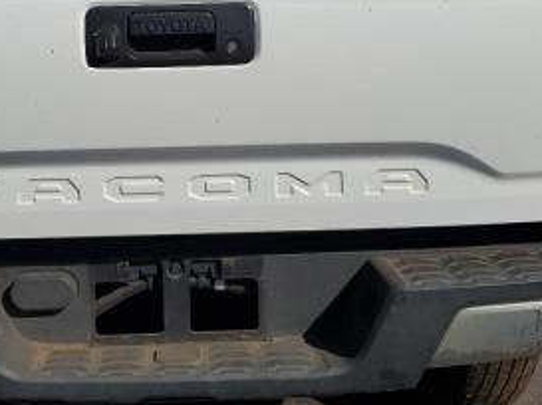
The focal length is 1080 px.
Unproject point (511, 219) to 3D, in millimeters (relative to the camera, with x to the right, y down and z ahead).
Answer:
(612, 41, 2825)

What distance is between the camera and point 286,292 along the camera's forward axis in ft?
9.31

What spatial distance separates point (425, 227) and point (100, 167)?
85 centimetres

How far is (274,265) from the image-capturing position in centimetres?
281

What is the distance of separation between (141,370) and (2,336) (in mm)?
356

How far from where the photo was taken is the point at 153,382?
2615 millimetres

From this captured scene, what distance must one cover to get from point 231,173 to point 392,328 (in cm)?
54

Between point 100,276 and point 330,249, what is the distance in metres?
0.60

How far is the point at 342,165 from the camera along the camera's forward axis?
2.73 metres

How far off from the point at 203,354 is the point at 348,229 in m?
0.49

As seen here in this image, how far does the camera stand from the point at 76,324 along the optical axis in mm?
2792

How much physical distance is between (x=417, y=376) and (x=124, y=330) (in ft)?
2.56

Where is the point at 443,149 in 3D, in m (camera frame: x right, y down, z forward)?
(0.43, -0.13, 2.74)

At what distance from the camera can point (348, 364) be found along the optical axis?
2710 millimetres

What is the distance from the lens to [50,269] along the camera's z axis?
8.99 ft

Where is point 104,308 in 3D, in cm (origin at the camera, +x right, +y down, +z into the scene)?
(-44, 28, 282)

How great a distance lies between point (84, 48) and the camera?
2546mm

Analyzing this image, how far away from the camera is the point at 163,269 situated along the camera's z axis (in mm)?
2777
